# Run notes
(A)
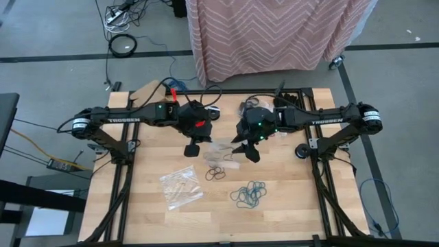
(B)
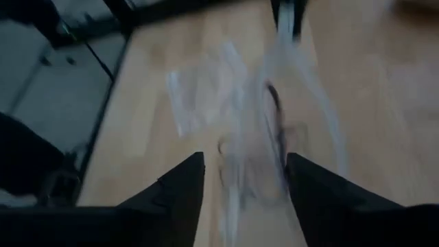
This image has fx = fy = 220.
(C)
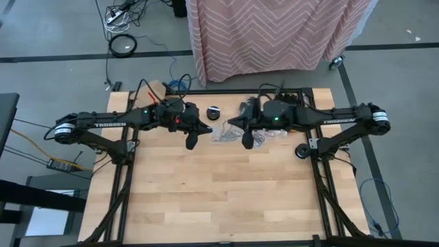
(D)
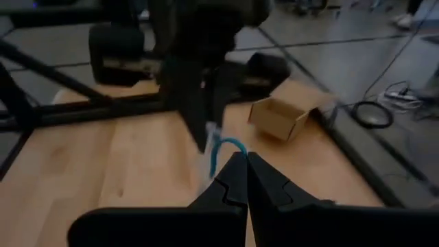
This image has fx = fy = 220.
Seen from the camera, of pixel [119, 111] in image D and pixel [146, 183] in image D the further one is pixel [119, 111] in image D.
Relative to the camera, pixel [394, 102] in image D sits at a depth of 188.4 centimeters.
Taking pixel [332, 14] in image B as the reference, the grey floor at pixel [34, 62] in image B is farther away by 174.1 centimeters.
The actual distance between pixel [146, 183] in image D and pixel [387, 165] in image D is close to 152.9 centimeters.
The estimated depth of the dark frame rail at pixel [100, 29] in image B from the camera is 60.7 centimeters.
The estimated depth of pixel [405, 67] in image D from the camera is 237.4 centimeters.
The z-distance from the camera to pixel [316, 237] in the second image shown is 7.5 centimeters.
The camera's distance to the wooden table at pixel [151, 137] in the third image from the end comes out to 39.3 centimeters.
